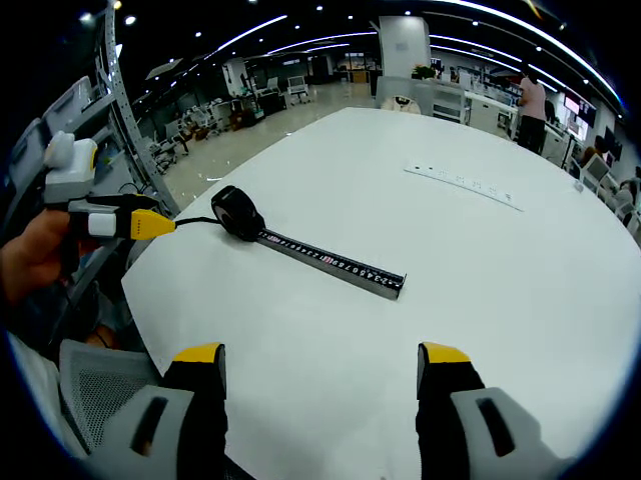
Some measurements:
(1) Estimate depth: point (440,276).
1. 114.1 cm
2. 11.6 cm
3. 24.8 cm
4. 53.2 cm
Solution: 3.
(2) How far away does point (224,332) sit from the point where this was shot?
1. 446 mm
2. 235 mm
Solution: 2.
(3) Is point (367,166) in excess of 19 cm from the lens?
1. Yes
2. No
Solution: 1.
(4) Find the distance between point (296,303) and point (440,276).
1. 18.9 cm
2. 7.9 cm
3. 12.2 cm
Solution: 1.
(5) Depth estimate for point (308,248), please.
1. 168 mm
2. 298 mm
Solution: 2.
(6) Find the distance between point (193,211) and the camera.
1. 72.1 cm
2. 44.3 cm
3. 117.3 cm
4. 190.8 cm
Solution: 2.
